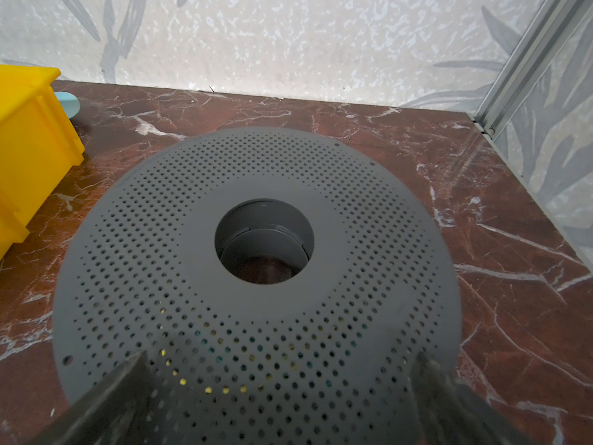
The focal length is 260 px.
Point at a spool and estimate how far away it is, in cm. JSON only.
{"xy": [357, 228], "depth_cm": 15.1}
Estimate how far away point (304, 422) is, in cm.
9.3
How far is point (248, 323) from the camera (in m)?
0.114
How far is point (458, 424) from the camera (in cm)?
7.0
